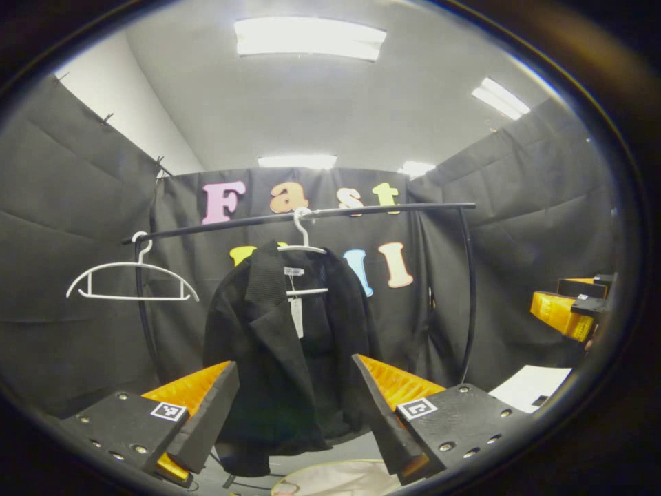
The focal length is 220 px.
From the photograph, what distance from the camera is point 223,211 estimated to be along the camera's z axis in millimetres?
1263

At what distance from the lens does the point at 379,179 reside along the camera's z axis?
4.749ft

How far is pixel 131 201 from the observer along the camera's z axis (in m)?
0.869

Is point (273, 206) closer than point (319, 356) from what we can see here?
No

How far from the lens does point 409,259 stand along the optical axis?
120.2cm

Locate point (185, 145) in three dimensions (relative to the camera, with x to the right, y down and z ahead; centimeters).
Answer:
(-190.8, -165.0, 223.7)

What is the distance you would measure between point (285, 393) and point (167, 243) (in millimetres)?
1230

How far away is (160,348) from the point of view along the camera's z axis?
2.681ft

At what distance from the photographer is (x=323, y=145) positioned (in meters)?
2.821

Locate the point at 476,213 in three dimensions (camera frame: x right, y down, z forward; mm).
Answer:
(1006, -263, 1234)

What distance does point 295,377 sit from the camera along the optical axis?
266 mm

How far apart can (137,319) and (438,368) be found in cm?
163.8

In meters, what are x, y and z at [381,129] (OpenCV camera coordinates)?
(0.724, -1.700, 2.410)

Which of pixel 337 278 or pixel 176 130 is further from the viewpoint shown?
pixel 176 130

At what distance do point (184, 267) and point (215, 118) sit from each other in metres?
2.352

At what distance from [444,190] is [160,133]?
2.798m

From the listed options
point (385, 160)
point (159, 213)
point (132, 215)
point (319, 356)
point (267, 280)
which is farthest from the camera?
point (385, 160)

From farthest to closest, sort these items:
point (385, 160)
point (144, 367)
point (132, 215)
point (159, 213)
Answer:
1. point (385, 160)
2. point (159, 213)
3. point (132, 215)
4. point (144, 367)

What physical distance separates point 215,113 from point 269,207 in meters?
1.999

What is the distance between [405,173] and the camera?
4.813ft

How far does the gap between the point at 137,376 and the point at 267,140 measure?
10.678 feet

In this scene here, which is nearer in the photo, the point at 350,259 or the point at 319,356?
the point at 319,356

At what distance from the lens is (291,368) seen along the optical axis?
27.1cm
